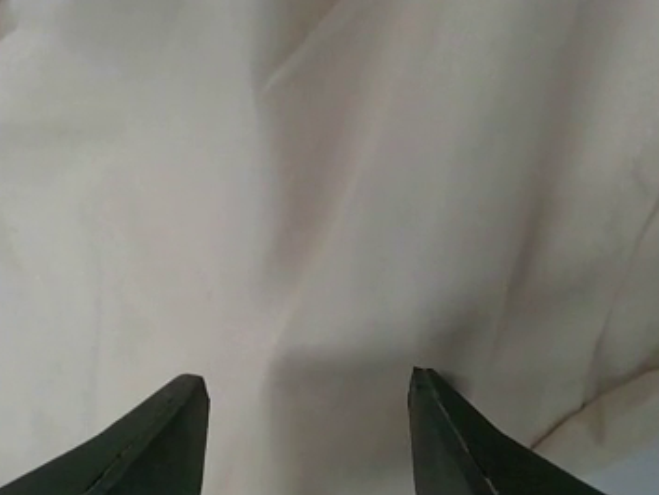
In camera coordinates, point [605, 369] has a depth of 167 mm.
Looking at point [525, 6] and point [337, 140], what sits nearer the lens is point [525, 6].
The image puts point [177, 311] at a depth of 227 mm.
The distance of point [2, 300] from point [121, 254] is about 83 mm.
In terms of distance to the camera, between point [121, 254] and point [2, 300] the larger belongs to point [2, 300].
